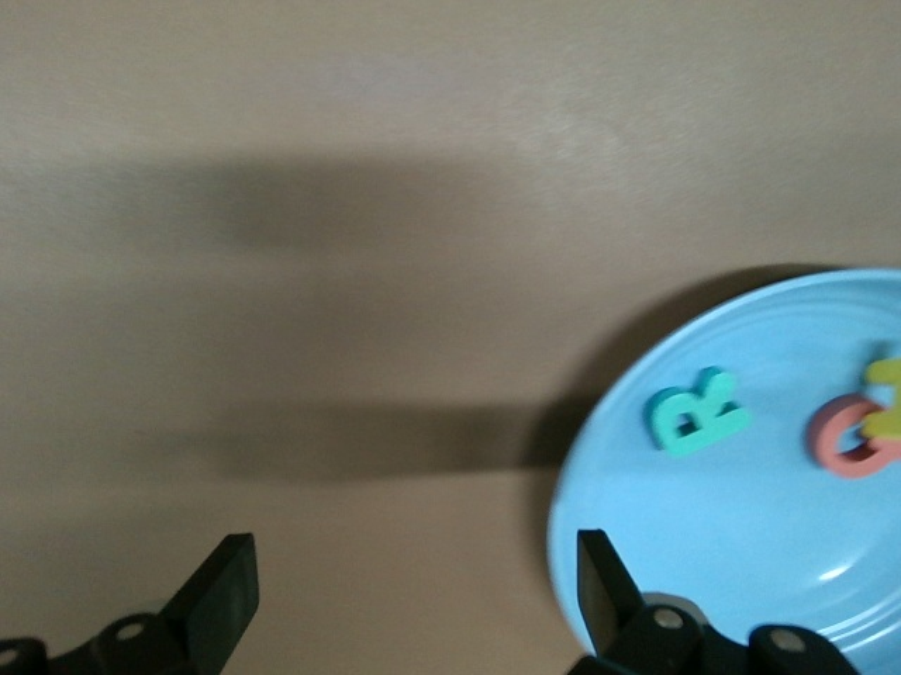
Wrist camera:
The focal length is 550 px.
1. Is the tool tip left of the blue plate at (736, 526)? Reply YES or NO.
YES
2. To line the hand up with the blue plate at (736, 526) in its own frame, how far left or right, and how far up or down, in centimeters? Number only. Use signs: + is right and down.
(13.0, 2.5)
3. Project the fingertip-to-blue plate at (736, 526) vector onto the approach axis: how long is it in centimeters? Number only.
5.8
